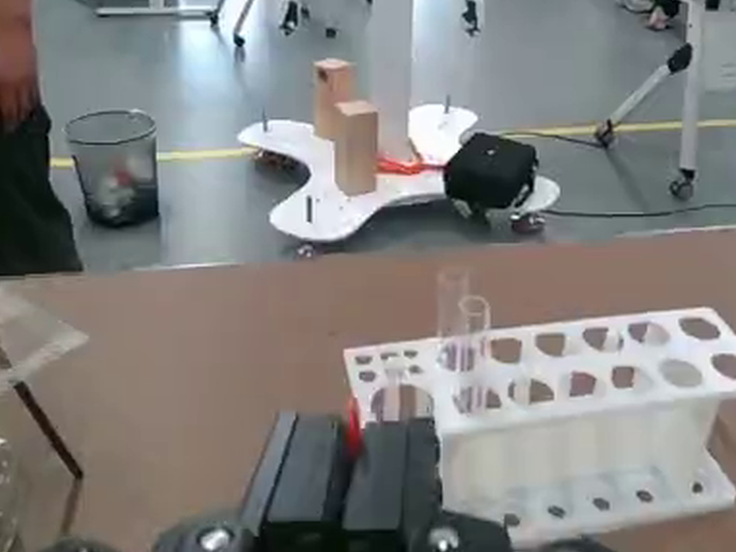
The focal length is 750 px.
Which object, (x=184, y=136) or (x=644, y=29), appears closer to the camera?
(x=184, y=136)

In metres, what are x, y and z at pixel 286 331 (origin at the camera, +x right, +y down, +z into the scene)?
(-0.061, 0.041, 0.572)

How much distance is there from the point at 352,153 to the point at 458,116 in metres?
0.74

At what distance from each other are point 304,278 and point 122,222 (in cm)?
174.7

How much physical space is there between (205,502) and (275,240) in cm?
175.3

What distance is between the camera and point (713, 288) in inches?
24.53

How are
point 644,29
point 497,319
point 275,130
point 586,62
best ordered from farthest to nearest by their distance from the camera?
point 644,29 > point 586,62 > point 275,130 > point 497,319

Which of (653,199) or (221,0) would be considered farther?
(221,0)

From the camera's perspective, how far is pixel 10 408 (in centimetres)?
50.5

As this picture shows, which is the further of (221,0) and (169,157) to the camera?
(221,0)

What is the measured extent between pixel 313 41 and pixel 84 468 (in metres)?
3.65

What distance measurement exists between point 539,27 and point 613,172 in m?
1.90

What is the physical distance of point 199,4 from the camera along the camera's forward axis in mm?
4468

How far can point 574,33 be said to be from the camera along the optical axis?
406.4cm

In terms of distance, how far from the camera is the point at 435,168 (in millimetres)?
2260

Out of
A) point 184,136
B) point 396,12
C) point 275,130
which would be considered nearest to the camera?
point 396,12

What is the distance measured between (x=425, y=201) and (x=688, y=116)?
3.060 ft

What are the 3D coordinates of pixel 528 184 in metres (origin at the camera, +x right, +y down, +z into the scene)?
(0.465, -0.267, 2.137)

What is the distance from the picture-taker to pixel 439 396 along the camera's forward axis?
0.38 m

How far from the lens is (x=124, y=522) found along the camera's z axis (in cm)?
43.0

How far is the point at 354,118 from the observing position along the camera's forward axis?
198.7 centimetres

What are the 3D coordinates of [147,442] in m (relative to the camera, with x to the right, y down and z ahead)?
(-0.136, 0.103, 0.479)

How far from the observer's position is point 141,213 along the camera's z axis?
2.25 meters
